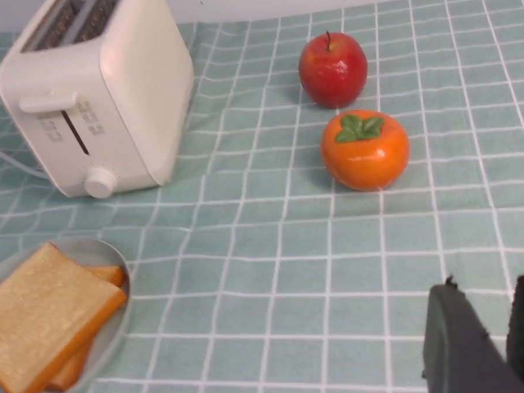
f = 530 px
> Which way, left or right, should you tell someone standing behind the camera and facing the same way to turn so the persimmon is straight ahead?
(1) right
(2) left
(1) right
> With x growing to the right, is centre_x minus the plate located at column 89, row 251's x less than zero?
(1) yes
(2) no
(2) no
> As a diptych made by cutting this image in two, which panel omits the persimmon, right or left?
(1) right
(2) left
(2) left
